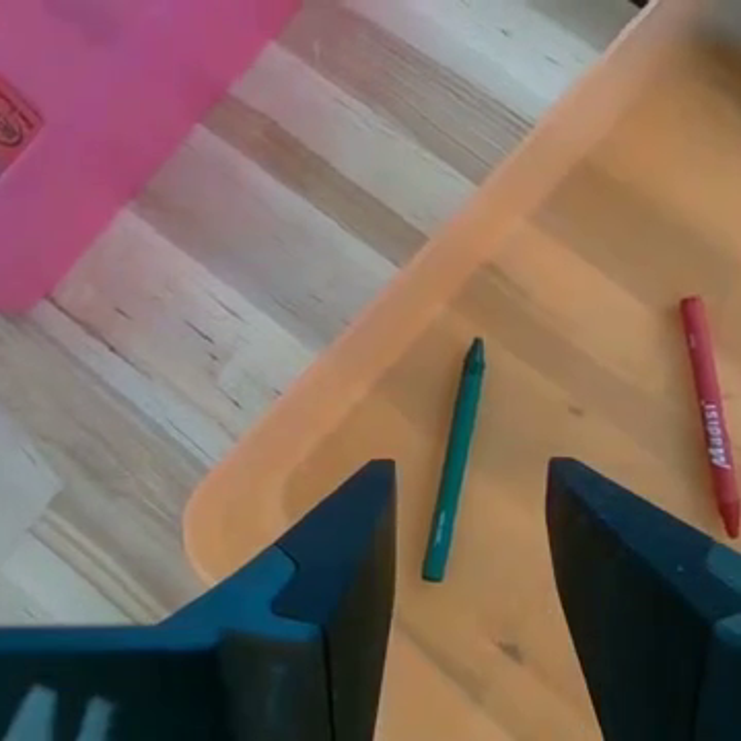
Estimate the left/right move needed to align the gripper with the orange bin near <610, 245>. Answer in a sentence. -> The sideways correction needed to align the end effector with the orange bin near <610, 245> is 6.3 centimetres right.
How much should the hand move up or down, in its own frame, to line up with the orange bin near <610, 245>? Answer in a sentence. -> In the wrist view, the vertical jog that puts the tool tip in line with the orange bin near <610, 245> is 1.2 centimetres up.
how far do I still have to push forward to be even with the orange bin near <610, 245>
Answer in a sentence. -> To be level with the orange bin near <610, 245>, the gripper must still advance 15.8 centimetres.
